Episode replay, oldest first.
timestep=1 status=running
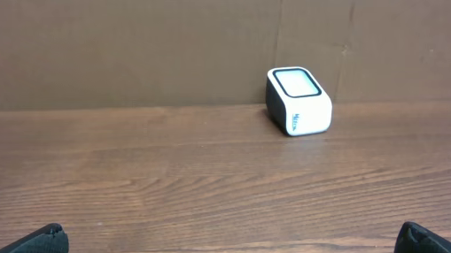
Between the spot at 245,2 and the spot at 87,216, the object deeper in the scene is the spot at 245,2.
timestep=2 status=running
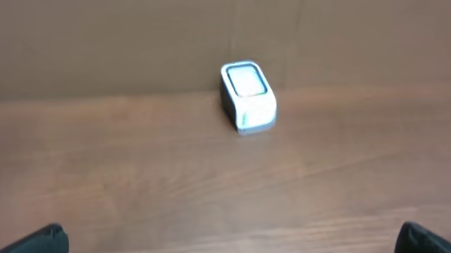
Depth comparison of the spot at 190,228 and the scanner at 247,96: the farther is the scanner at 247,96.
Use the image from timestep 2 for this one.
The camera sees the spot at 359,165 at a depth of 0.54 m.
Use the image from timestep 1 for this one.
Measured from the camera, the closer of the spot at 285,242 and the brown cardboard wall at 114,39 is the spot at 285,242.
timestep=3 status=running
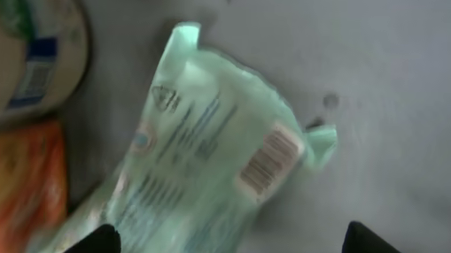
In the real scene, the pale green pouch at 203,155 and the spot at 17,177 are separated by 0.07 m, point to point.
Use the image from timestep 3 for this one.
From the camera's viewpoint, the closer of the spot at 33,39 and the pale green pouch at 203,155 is the spot at 33,39.
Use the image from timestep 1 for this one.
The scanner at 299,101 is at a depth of 0.49 m.
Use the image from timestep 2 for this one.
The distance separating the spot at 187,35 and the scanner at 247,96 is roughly 0.18 m.
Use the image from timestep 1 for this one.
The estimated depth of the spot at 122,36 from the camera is 0.56 m.
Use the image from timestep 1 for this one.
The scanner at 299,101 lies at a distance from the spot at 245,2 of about 0.22 m.
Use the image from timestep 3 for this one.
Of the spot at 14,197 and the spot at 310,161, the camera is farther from the spot at 310,161.
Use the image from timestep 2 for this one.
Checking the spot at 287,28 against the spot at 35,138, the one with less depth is the spot at 35,138.
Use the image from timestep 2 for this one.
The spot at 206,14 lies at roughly 0.58 m from the camera.
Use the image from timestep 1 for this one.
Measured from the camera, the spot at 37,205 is 0.35 m away.
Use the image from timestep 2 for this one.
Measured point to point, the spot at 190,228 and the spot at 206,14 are 0.41 m apart.
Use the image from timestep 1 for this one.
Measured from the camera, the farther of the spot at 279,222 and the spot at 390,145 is the spot at 390,145.
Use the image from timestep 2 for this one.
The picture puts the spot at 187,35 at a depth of 0.60 m.
